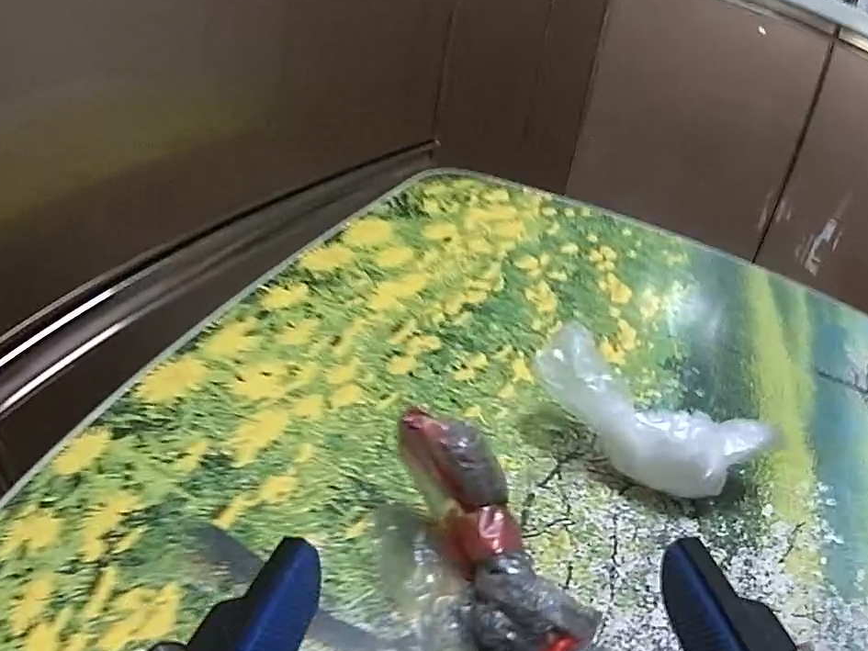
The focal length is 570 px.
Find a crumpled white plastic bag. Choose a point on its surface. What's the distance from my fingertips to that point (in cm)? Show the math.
Where the fingertips would meet: pixel (491, 539), depth: about 13.1 cm
Crumpled white plastic bag: pixel (652, 432), depth: about 21.2 cm
Forward = object depth - fingertip depth = 21.2 - 13.1 = 8.1 cm
Right of the fingertips: about 6.2 cm
Down from the fingertips: about -1.9 cm
Total distance = sqrt(forward^2 + right^2 + down^2) = sqrt(8.1^2 + 6.2^2 + (-1.9)^2) = 10.4 cm
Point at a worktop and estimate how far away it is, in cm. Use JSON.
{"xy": [335, 326], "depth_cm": 27.4}
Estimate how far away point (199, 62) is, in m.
0.296
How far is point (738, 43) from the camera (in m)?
0.854
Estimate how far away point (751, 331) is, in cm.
34.0
